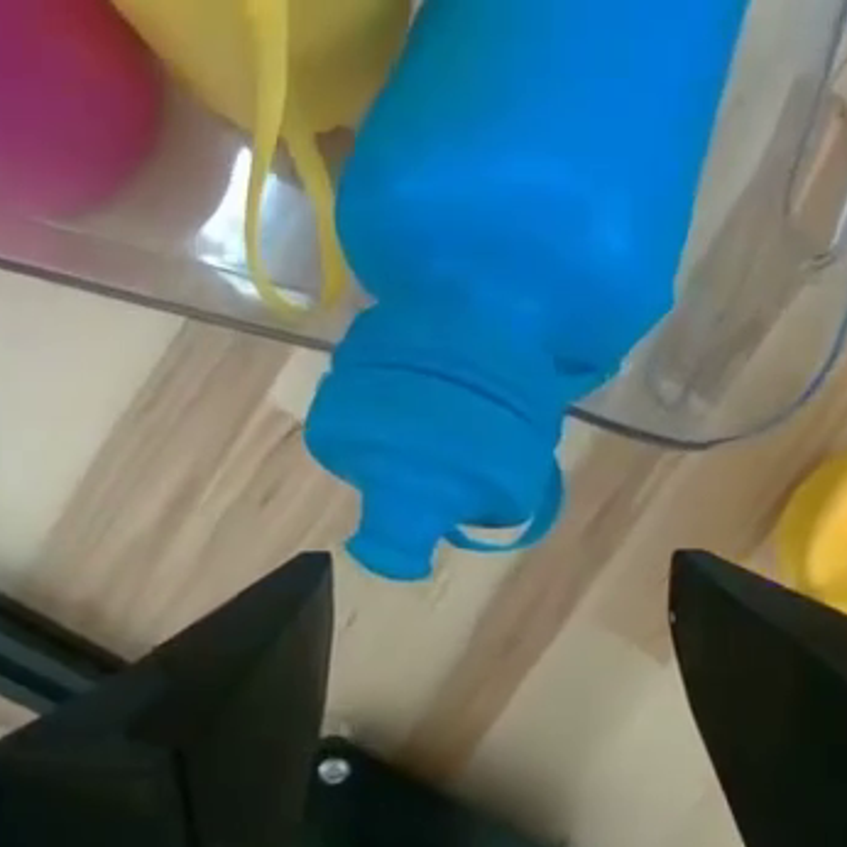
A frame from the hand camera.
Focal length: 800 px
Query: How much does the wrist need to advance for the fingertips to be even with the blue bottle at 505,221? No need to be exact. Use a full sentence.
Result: The blue bottle at 505,221 lies ahead of the gripper tips, along the gripper axis, by 49 mm.
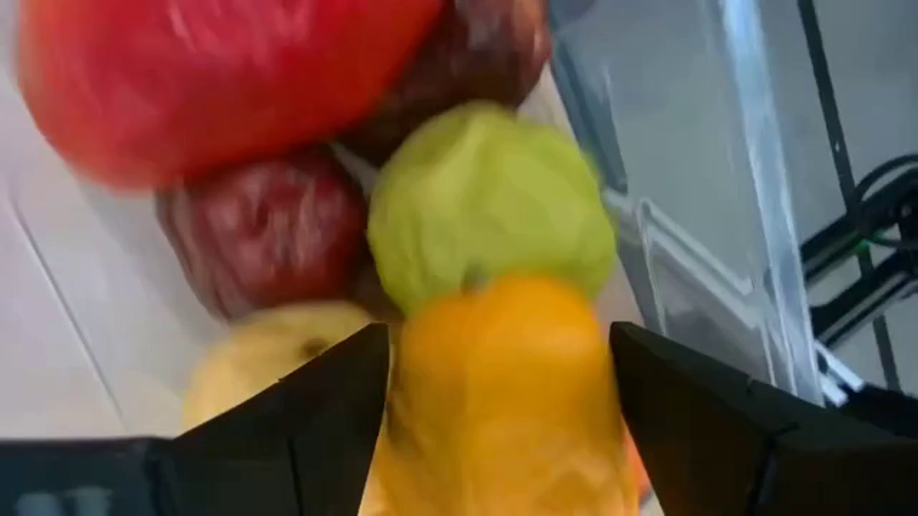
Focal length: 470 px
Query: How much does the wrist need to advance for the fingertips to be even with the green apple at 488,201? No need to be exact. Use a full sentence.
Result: The green apple at 488,201 lies ahead of the gripper tips, along the gripper axis, by 12 mm.
